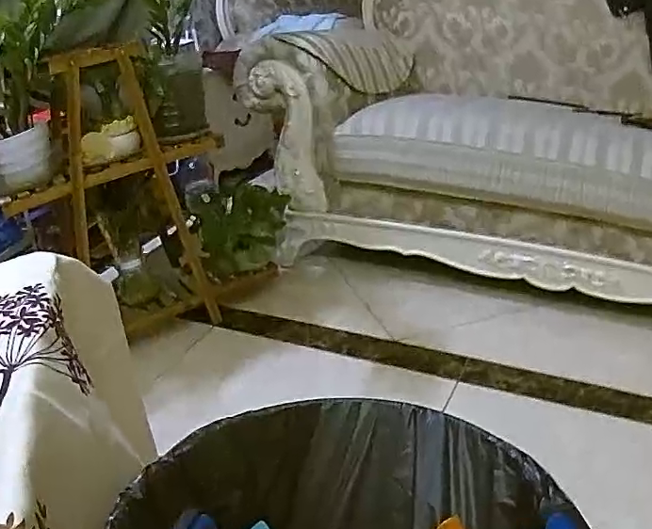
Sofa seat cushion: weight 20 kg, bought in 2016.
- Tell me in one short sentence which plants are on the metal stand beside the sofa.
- The stand looks wooden rather than metal, and it holds leafy green potted plants.
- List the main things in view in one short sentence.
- There is an ornate sofa, a wooden stand with potted plants, a patterned white cloth, a tiled floor and a round bin with a black liner.
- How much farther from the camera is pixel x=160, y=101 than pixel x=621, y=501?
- around 0.43 metres
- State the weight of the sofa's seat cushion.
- 20 kg
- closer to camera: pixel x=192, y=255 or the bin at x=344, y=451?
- the bin at x=344, y=451
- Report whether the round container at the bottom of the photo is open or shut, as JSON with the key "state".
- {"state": "open"}
